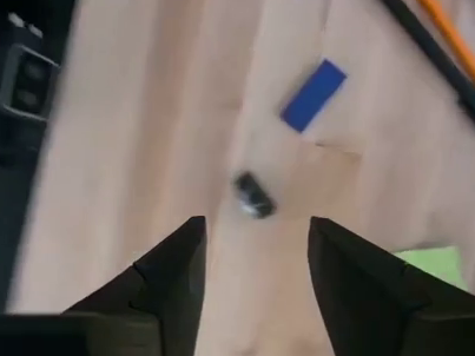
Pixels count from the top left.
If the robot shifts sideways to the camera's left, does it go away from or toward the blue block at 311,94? Away from.
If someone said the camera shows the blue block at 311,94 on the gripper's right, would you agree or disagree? Agree.
